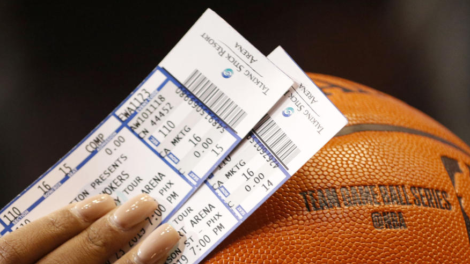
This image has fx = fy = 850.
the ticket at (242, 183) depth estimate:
37.1 centimetres
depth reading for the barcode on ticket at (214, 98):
37.9 centimetres
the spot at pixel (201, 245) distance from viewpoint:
36.7 centimetres
